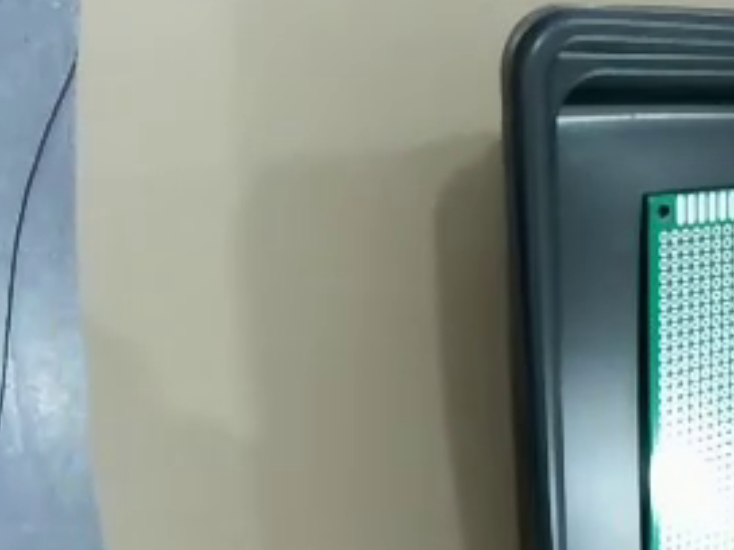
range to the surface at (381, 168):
0.160 metres
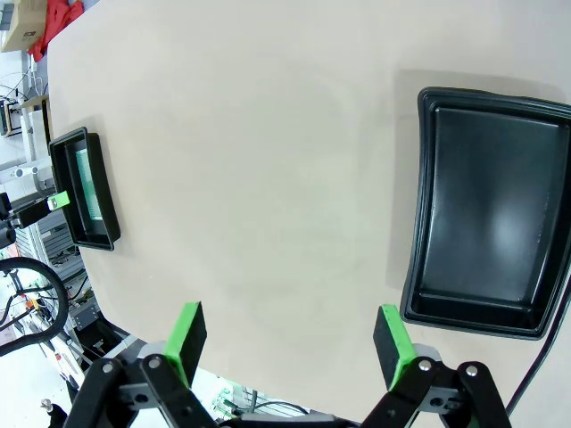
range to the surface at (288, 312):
0.356 metres
